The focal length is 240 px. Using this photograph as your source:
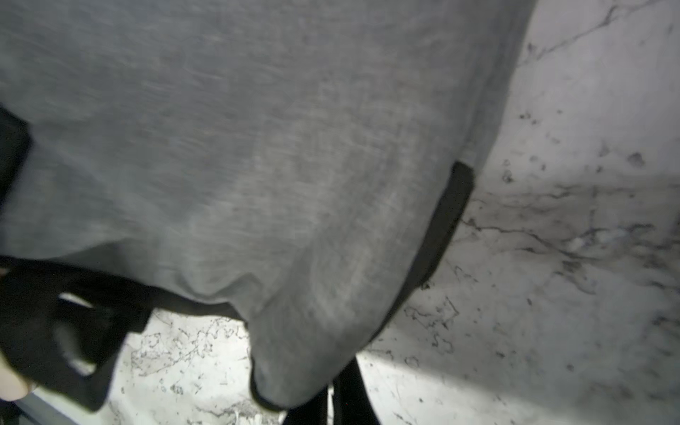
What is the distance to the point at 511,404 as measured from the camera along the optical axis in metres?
0.098

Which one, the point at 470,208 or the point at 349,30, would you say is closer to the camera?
the point at 349,30

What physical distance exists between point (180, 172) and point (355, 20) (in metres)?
0.081

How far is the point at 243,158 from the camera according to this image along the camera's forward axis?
0.086 m

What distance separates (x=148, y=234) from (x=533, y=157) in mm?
155

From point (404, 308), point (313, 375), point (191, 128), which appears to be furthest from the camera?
point (404, 308)

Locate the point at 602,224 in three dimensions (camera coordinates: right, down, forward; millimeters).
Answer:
(98, 5, 87)

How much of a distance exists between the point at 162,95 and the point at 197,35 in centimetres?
2.5

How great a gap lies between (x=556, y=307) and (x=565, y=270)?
1.4 centimetres

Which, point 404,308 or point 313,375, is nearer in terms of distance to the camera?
point 313,375

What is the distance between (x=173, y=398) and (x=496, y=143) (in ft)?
0.777

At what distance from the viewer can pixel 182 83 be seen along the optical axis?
9.1 cm

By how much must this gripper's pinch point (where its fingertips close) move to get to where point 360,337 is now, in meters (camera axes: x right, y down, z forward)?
(0.008, -0.009, -0.011)

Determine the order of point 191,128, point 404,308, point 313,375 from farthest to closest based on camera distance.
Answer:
point 404,308 → point 191,128 → point 313,375

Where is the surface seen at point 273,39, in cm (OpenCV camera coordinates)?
(-2.1, -5.5, 8.2)

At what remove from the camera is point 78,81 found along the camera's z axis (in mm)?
101

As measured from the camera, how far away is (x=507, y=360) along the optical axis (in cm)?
9.8

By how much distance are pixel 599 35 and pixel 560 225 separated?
64 millimetres

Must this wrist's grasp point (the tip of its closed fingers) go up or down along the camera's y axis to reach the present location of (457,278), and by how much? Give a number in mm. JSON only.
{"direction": "up", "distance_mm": 23}

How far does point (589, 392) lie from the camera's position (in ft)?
0.295

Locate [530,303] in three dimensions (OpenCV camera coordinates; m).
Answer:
(0.078, 0.035, 0.095)

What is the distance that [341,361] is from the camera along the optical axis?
2.97 inches

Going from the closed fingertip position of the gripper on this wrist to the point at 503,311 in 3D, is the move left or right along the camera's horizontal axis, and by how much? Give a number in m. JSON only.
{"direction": "right", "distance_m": 0.069}

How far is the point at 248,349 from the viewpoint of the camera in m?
0.141

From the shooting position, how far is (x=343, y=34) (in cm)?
7.9

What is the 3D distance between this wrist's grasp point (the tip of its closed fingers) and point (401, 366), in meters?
0.039

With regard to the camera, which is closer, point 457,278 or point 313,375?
point 313,375
